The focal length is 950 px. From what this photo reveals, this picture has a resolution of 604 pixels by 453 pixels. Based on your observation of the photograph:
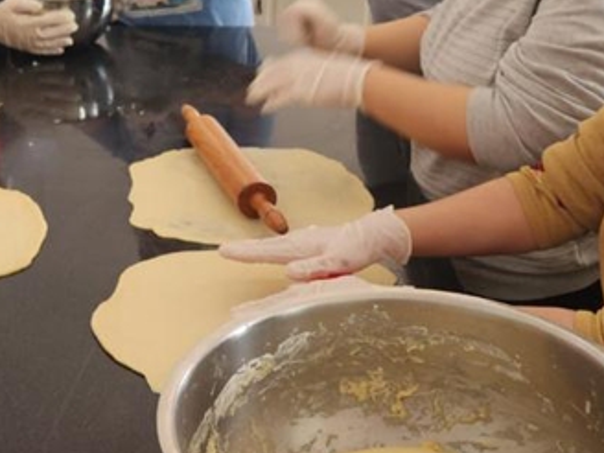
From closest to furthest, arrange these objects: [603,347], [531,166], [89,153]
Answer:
[603,347] → [531,166] → [89,153]

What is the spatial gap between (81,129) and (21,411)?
817 millimetres

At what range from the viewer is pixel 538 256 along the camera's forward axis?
143cm

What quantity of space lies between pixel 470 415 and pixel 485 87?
52 centimetres

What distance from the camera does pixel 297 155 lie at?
5.46 feet

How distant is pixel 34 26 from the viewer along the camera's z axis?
77.7 inches

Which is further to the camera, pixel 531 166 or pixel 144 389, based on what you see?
pixel 531 166

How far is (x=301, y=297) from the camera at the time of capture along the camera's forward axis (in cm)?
100

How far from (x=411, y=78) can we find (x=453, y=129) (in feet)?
0.41

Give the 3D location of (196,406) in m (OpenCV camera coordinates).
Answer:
(-0.10, 0.16, 0.88)

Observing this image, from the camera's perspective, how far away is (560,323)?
1.01 metres

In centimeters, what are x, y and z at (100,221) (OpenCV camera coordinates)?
(-31, -1, 143)

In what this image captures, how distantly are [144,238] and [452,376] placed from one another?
0.54 m

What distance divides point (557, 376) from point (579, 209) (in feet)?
1.13

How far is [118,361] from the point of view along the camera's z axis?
1119mm

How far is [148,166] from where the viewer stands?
159cm

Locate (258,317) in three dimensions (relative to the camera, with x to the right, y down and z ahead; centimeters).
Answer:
(-4, 9, 96)

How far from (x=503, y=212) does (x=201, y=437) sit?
1.85 feet

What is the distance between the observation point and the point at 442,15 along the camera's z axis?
5.23ft

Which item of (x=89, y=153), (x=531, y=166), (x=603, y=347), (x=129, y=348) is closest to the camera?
(x=603, y=347)

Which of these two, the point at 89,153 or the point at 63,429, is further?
the point at 89,153

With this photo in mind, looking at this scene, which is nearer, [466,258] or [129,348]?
[129,348]

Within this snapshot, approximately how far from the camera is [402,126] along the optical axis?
1.43 metres
